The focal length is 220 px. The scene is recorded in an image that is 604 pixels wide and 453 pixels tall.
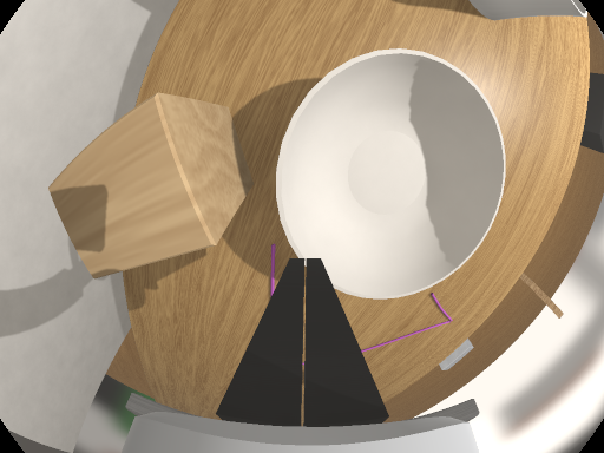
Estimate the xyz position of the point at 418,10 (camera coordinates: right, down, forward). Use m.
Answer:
(0.098, -0.182, 0.104)

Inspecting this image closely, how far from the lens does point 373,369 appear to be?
0.307 metres

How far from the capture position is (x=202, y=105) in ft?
0.312

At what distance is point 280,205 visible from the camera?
123 mm

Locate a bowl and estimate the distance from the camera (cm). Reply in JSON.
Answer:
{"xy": [391, 172], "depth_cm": 16.5}

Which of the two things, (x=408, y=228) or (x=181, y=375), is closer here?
(x=408, y=228)

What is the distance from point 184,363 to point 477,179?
46.2 centimetres

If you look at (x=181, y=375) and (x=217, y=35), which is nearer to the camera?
(x=217, y=35)

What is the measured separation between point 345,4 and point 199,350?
429mm

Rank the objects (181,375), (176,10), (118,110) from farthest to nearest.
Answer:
(118,110) > (181,375) > (176,10)

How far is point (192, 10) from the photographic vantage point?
0.332 ft

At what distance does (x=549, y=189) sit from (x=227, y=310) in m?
0.473

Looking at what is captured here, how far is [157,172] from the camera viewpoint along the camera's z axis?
6.8 cm

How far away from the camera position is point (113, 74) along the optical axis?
0.899 ft

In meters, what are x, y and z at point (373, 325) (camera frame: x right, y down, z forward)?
(0.089, 0.123, 0.249)

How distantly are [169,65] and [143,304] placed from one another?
10.79 inches

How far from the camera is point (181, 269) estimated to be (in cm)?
20.3

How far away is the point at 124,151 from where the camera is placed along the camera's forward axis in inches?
2.49

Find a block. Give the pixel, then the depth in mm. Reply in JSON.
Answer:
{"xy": [153, 185], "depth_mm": 70}
